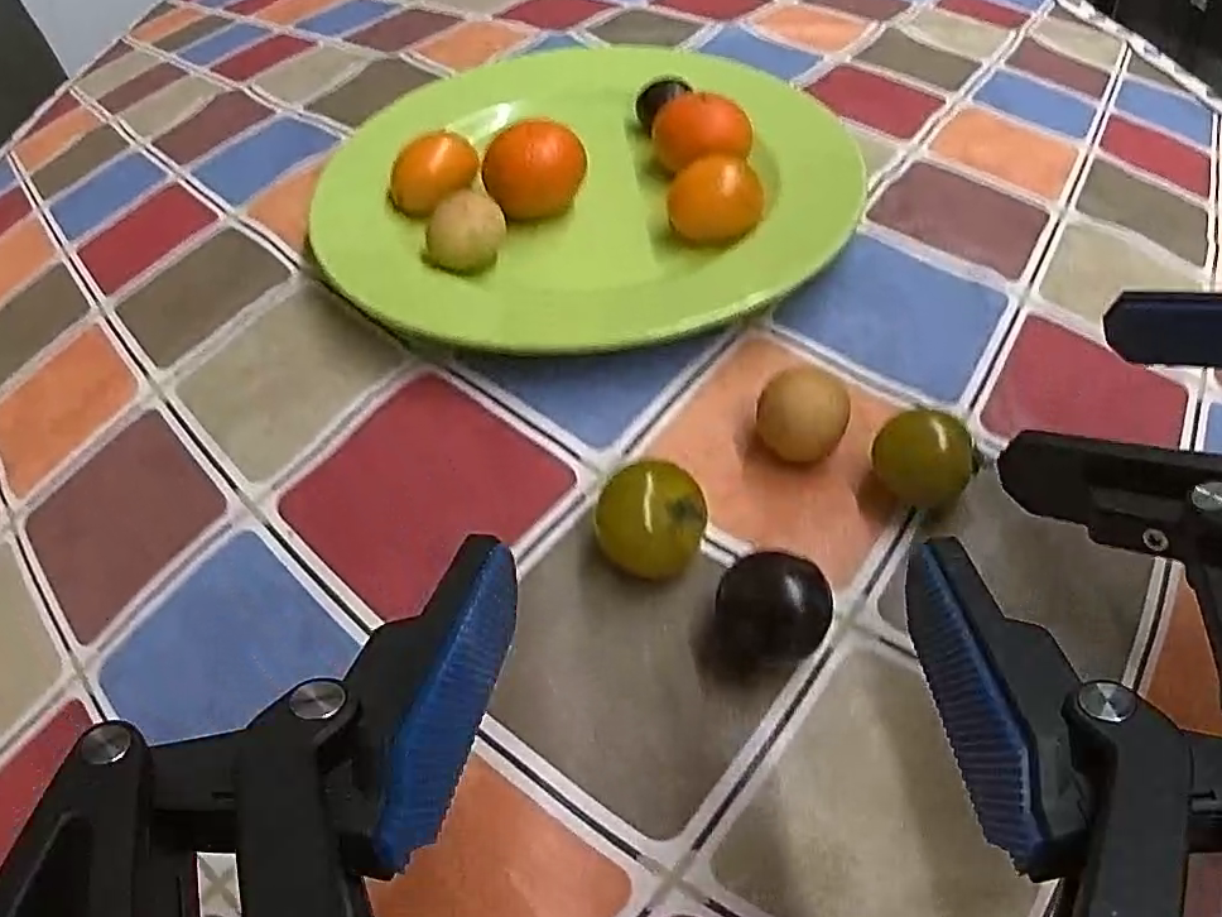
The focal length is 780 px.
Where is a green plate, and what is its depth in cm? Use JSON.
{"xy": [596, 277], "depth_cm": 26.6}
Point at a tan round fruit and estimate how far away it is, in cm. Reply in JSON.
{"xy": [807, 408], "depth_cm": 20.5}
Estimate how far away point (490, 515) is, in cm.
20.0
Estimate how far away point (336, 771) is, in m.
0.067
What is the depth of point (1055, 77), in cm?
43.5
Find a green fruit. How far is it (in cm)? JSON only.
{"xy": [645, 517], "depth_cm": 17.6}
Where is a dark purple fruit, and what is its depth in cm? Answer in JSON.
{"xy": [771, 601], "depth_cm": 16.3}
